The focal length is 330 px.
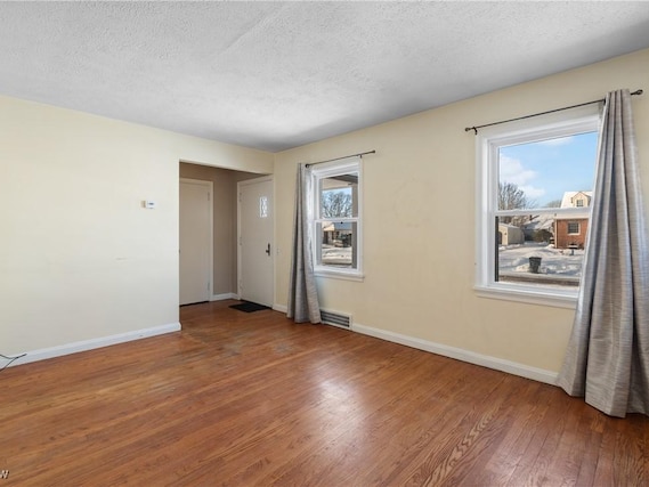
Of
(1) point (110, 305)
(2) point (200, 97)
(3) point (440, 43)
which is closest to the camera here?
(3) point (440, 43)

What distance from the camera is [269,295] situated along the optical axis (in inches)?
214

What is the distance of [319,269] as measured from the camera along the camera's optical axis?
15.4 ft

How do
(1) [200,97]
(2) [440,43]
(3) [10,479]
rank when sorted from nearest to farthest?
(3) [10,479] → (2) [440,43] → (1) [200,97]

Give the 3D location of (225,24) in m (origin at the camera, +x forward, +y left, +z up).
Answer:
(1.98, 0.60, 1.32)

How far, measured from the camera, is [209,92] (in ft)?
9.64

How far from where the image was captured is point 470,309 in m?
3.25

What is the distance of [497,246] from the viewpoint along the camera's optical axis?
320 cm

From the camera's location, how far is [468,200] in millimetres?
3233

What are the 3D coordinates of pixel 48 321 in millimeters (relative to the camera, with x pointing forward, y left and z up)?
(3176, 2748, -772)

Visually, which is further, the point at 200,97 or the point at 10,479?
the point at 200,97

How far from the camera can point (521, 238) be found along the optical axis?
3089 millimetres

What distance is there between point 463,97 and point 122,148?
3.63 metres

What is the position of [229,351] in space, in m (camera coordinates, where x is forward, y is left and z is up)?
(3.42, 0.99, -1.13)

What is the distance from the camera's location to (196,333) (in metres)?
4.01

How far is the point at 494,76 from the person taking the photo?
109 inches

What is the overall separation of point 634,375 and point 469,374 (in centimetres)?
107

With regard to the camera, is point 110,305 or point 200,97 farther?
point 110,305

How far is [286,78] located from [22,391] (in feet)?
10.6

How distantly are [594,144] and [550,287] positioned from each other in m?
1.19

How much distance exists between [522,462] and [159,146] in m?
4.41

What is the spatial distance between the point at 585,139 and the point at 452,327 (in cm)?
196

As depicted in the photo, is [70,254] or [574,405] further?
[70,254]
